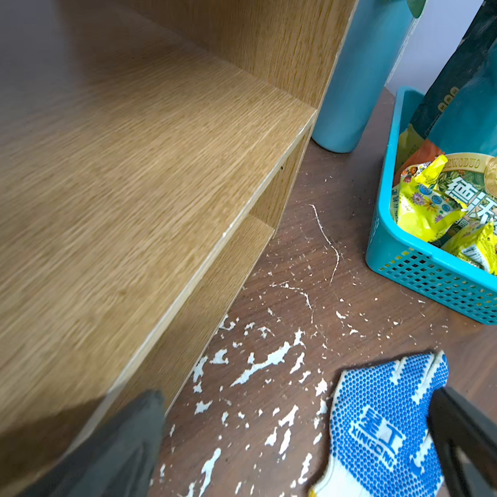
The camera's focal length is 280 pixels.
How far must you still advance to be level with the teal basket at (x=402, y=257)? Give it in centimeters. Digits only.
21.7
sideways offset the teal basket vs gripper
Give it in centimeters. Digits only. Use signs: + is right.
+12.8
how to center the jaws on the blue dotted glove? left or right, up or down, how much
Give it in centimeters. Digits only. Positive means right and down.
+8.4, +18.9
Ignoring left-right and up-down, how far ahead of the fingers along the tool axis is the blue dotted glove? Give it in centimeters. Digits only.
8.3
